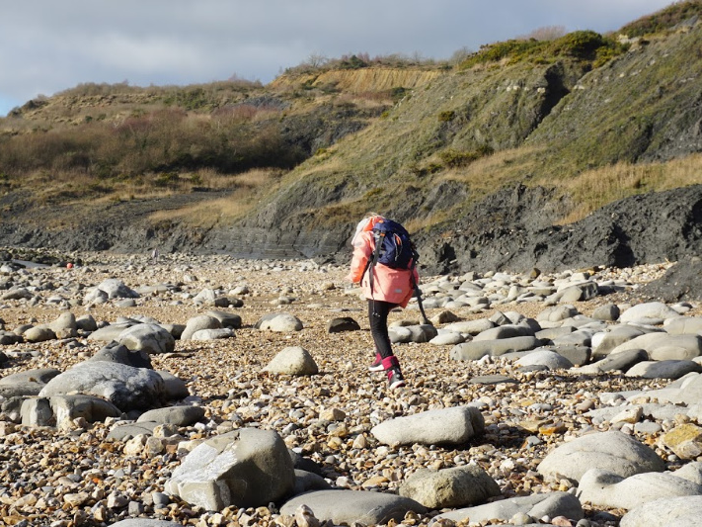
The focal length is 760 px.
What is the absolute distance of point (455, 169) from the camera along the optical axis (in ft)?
92.1

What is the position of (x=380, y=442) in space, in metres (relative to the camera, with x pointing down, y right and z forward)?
(1.04, 0.17, 4.45)

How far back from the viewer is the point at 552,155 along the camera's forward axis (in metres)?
24.8

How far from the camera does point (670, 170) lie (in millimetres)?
19698

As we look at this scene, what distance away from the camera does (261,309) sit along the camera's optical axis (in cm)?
1357

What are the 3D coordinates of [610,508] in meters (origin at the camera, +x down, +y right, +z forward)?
(1.08, 1.14, 3.37)

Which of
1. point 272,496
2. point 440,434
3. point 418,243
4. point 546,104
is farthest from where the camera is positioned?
point 546,104

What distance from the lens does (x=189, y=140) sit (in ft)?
172

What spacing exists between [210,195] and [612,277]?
30913 millimetres

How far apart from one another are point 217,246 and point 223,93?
4628 cm

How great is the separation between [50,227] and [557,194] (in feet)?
86.8

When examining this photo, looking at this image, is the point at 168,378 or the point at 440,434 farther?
the point at 168,378

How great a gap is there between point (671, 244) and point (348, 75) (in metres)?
60.6

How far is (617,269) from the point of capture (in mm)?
15433

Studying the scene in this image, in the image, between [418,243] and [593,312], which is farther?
[418,243]

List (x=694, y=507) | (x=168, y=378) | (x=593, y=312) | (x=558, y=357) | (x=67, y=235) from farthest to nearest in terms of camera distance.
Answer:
1. (x=67, y=235)
2. (x=593, y=312)
3. (x=558, y=357)
4. (x=168, y=378)
5. (x=694, y=507)

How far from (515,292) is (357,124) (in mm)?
44876

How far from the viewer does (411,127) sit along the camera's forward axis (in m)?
35.0

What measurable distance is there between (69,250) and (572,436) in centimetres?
3330

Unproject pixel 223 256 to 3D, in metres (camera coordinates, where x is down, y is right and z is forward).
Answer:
(-0.28, -5.06, 30.23)

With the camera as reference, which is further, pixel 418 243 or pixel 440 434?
pixel 418 243

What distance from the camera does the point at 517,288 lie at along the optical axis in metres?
14.4

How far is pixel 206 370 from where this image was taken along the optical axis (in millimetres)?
7237
